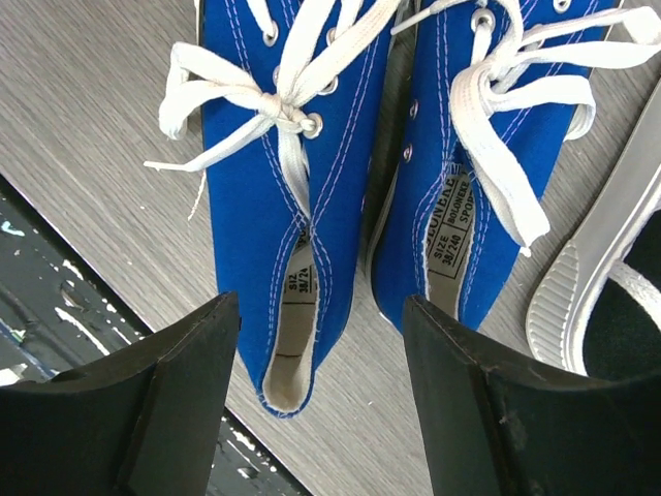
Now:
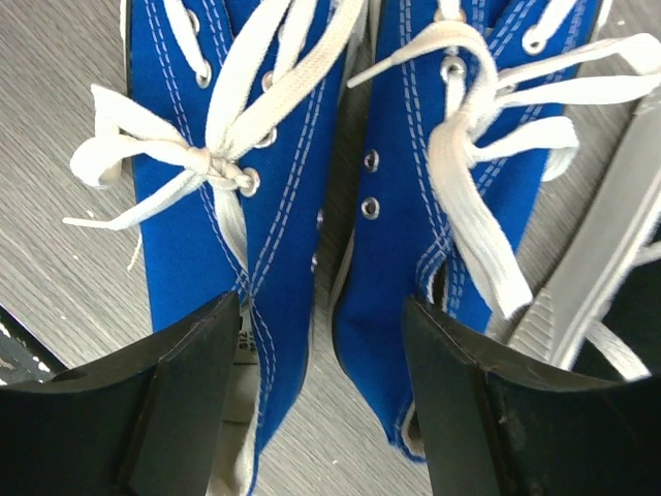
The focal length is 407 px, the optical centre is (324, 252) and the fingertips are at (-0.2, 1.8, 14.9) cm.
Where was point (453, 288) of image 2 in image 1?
[480, 224]
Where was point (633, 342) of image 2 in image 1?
[652, 276]
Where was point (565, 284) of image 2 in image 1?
[590, 235]
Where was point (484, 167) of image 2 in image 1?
[511, 117]
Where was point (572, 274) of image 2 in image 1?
[597, 225]
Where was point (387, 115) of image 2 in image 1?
[425, 63]
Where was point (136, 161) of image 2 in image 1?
[209, 111]
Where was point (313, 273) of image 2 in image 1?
[361, 212]
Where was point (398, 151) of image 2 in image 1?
[430, 95]
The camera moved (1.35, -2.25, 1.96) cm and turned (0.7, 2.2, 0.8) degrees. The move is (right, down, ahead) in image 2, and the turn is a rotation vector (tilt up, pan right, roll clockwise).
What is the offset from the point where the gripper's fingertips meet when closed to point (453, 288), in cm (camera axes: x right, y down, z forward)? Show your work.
In image 1: (480, 224)
Lens distortion: small
Without the rotation = (480, 224) rotated by (-0.7, -2.2, -0.8) degrees = (462, 227)
Parallax in y = 227 − 288 = -61 px
Pixels from centre = 227 − 252 = -25 px
Depth = (focal length × move down − pixels from centre × move ahead) ÷ parallax = (407 × (-2.25) − (-25) × 1.96) ÷ (-61) = (-915.75 − (-49)) ÷ (-61) = -866.75 ÷ (-61) = 14.2 cm
Right of the camera = (x − centre x) × depth ÷ focal length = (453 − 324) × 14.2 ÷ 407 = 4.5 cm
Down from the camera = (y − centre y) × depth ÷ focal length = (288 − 252) × 14.2 ÷ 407 = 1.3 cm
Offset = (right, down, depth) − fingertips = (4.5, 1.3, 14.2) − (-0.2, 1.8, 14.9) = (4.7, -0.5, -0.7) cm
If I closed now, would that point be between the fingertips? maybe
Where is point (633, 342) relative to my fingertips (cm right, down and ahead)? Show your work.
In image 1: (652, 276)
Lens distortion: small
Without the rotation = (652, 276) rotated by (-0.7, -2.2, -0.8) degrees = (628, 276)
Parallax in y = 276 − 342 = -66 px
Pixels from centre = 276 − 252 = 24 px
Depth = (focal length × move down − pixels from centre × move ahead) ÷ parallax = (407 × (-2.25) − 24 × 1.96) ÷ (-66) = (-915.75 − 47.04) ÷ (-66) = -962.79 ÷ (-66) = 14.6 cm
Right of the camera = (x − centre x) × depth ÷ focal length = (633 − 324) × 14.6 ÷ 407 = 11.1 cm
Down from the camera = (y − centre y) × depth ÷ focal length = (342 − 252) × 14.6 ÷ 407 = 3.2 cm
Offset = (right, down, depth) − fingertips = (11.1, 3.2, 14.6) − (-0.2, 1.8, 14.9) = (11.3, 1.4, -0.3) cm
If I closed now, would that point be between the fingertips? no
